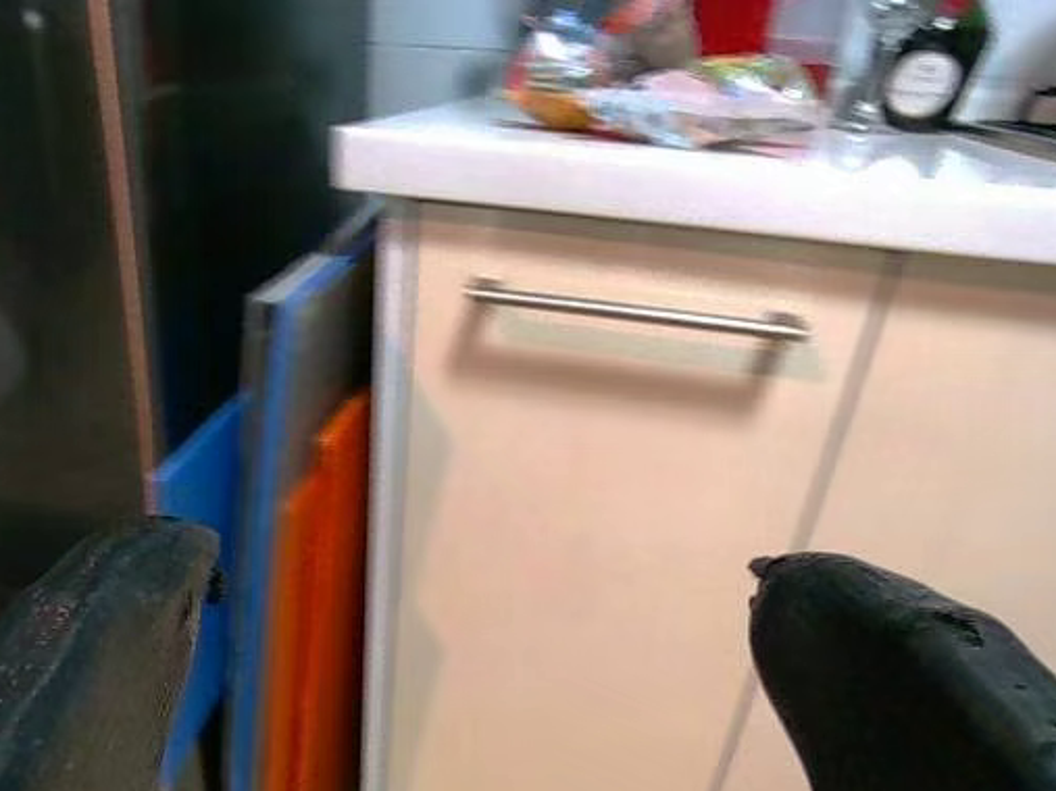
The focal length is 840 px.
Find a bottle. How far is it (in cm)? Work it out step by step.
Pixel: (929, 73)
Endpoints: (902, 46), (969, 79)
Size in pixels = √((969 - 902)² + (79 - 46)²) = 75 px
Real size ≈ 7.2 cm
Depth = focal length · real size / size in pixels = 840 · 7.2 / 75 = 80.6 cm
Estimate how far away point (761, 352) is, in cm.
50.8
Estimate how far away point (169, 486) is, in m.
0.470
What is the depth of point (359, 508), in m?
0.674
